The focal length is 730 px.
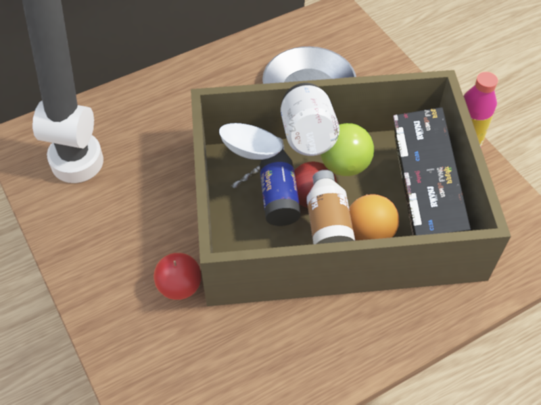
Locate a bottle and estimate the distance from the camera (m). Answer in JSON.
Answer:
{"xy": [279, 189], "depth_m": 1.024}

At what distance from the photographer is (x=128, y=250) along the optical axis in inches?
42.14

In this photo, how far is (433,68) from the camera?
2249 mm

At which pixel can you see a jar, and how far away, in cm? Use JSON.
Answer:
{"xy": [309, 119], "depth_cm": 98.5}

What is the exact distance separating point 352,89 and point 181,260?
1.207 feet

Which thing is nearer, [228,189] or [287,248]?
[287,248]

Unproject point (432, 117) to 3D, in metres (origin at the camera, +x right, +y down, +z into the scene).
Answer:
(0.237, -0.125, 1.073)

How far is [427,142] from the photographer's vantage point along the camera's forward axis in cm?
105.6

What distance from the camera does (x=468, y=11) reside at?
239.7cm

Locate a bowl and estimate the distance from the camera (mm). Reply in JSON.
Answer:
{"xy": [250, 141], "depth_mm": 1082}

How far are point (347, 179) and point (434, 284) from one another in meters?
0.217

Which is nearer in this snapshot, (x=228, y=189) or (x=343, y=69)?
(x=228, y=189)

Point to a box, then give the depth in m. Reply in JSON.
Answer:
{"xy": [429, 173], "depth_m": 1.033}

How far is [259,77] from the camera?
1268 mm

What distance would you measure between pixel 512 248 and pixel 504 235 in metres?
0.142

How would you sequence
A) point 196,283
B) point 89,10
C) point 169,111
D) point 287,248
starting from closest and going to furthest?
point 287,248 → point 196,283 → point 169,111 → point 89,10

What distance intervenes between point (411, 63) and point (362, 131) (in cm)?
30.9

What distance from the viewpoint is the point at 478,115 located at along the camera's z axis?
108.7 cm

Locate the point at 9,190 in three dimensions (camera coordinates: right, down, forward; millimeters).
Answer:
(-403, -18, 1131)

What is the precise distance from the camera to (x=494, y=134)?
6.888 ft

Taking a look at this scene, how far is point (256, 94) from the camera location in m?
1.095
